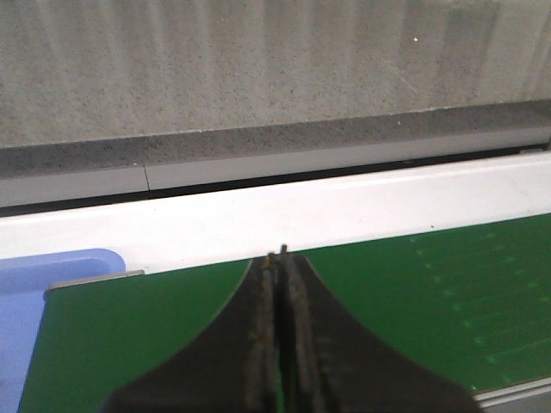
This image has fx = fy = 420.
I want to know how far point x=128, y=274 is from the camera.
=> 35.9 centimetres
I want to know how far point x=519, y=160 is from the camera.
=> 61.2 centimetres
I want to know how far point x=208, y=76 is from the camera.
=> 49.1 centimetres
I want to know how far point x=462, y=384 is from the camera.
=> 28.8 centimetres
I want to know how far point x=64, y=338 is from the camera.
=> 31.5 centimetres
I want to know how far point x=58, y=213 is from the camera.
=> 52.2 centimetres
